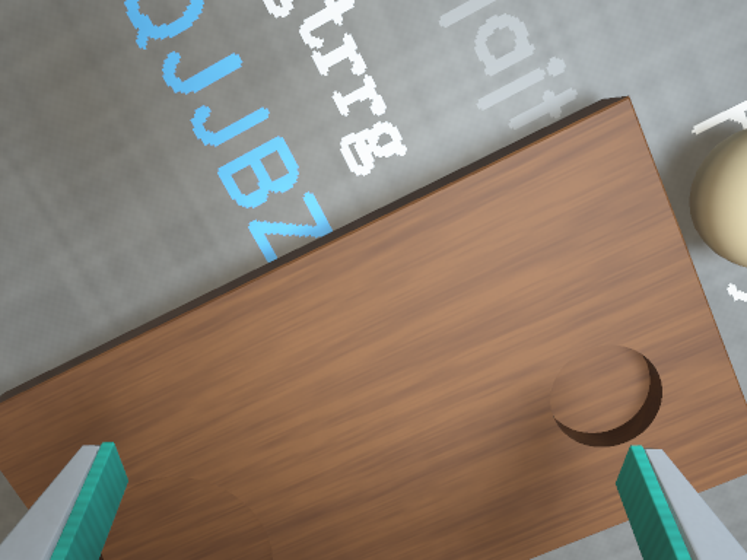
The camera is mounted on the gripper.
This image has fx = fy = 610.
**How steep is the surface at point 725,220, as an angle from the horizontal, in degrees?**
63 deg

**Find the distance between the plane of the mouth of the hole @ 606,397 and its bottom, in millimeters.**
7 mm

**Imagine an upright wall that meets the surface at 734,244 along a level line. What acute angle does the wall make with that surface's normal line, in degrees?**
64 deg

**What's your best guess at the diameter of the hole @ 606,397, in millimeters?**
25 mm

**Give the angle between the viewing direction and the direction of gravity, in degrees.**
14 deg

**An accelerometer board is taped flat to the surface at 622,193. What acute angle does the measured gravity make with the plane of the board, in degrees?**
90 deg

